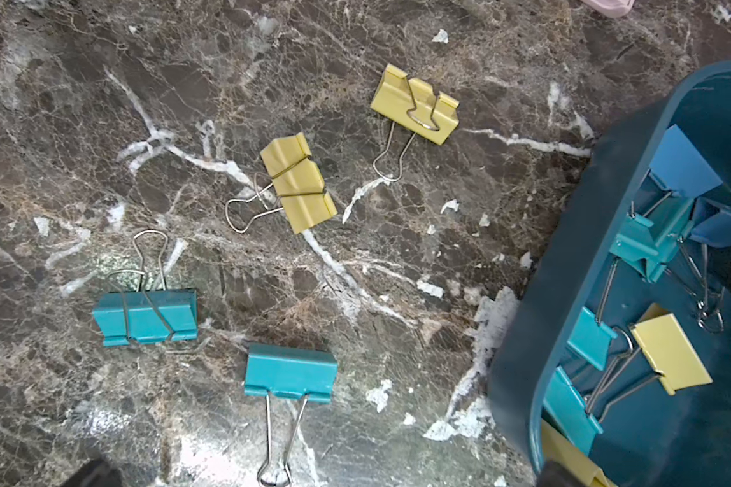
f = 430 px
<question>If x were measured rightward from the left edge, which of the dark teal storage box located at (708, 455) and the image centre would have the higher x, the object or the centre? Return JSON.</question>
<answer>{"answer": "the object"}</answer>
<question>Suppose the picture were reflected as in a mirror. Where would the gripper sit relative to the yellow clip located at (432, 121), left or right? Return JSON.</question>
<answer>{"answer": "right"}</answer>
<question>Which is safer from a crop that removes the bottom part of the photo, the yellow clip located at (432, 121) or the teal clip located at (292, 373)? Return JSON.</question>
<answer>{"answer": "the yellow clip"}</answer>
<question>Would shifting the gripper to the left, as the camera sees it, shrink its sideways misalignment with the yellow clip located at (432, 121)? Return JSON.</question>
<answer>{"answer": "no"}</answer>
